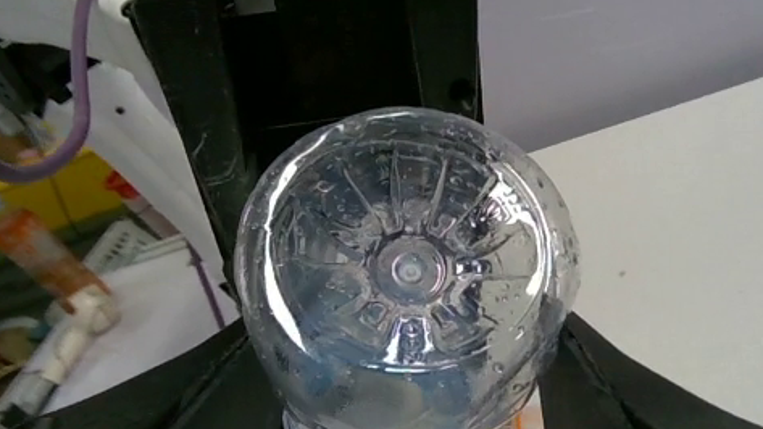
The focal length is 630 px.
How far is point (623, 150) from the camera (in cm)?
70.2
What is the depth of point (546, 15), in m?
0.72
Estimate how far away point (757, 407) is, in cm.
41.9
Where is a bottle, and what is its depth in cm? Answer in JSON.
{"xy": [405, 263], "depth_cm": 11.0}
